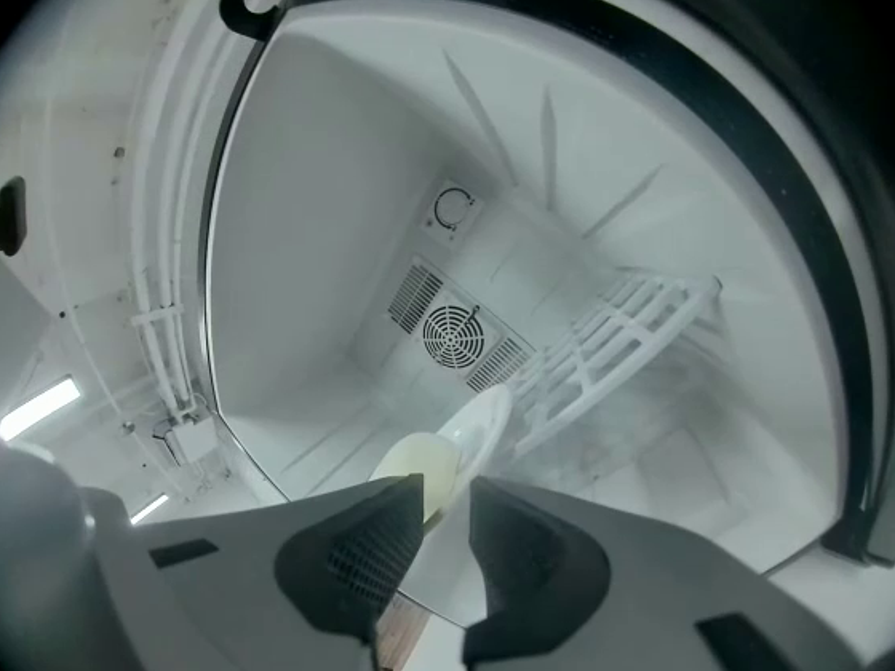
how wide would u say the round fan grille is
To grasp the round fan grille, the gripper must open about 8 centimetres.
